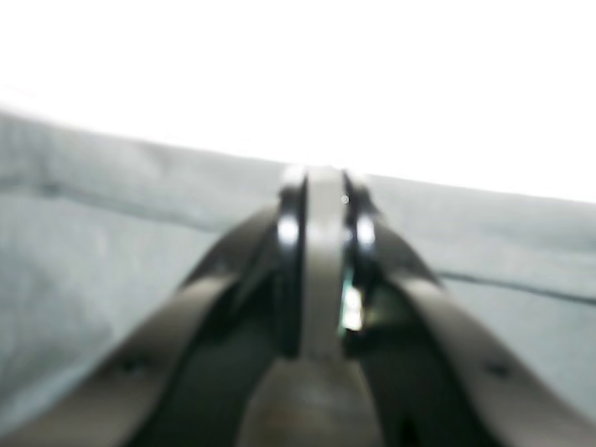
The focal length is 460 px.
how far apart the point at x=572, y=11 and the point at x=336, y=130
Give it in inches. 3.8 in
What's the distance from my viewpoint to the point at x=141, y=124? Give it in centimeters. Approximately 19.0 cm.
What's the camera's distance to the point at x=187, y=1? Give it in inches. It's 7.7 in away.
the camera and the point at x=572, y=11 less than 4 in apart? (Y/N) N
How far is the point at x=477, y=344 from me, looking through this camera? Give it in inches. 2.7 in.
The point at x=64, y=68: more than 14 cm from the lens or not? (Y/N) Y
